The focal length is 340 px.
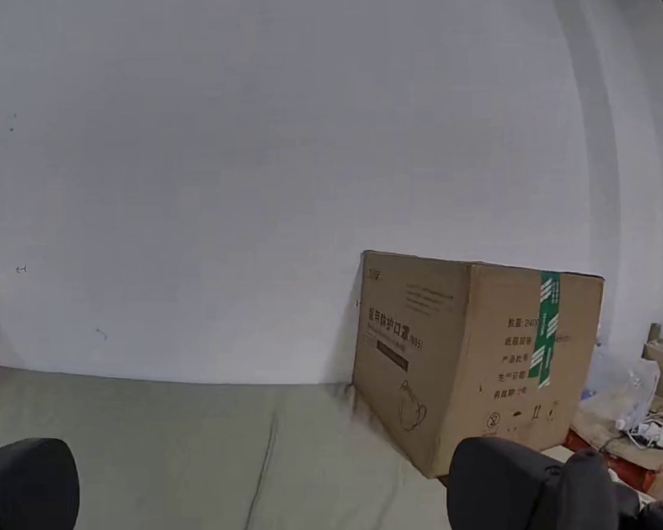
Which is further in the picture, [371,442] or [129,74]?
[129,74]

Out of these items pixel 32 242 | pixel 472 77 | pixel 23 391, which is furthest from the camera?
pixel 472 77

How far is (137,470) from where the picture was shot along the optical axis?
555mm

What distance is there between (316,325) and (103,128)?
1.032 meters

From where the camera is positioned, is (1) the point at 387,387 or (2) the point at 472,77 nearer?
(1) the point at 387,387

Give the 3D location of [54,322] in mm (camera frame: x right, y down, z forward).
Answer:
(-966, 198, 923)

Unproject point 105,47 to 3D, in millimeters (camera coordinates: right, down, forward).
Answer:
(-773, -827, 904)

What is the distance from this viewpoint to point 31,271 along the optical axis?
2.911 feet

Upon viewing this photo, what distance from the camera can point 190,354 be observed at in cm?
108.0

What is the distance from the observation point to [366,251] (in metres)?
1.231

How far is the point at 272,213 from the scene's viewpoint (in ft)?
3.713

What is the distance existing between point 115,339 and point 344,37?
1407 millimetres

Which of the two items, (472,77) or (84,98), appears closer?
(84,98)

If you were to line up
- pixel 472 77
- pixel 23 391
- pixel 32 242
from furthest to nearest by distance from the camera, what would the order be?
pixel 472 77
pixel 32 242
pixel 23 391

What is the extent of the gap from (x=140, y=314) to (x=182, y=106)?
0.734 meters

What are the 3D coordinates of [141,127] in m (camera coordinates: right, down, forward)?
(-0.619, -0.481, 0.979)

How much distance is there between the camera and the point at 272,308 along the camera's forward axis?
3.789 ft

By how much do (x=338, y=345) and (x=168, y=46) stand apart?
1.261 meters

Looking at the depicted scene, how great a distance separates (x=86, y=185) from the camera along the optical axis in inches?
36.83

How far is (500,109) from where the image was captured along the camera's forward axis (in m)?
1.345

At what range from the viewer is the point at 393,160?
4.044ft

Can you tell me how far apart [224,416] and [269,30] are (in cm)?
132.5

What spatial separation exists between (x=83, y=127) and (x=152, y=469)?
1.107 metres
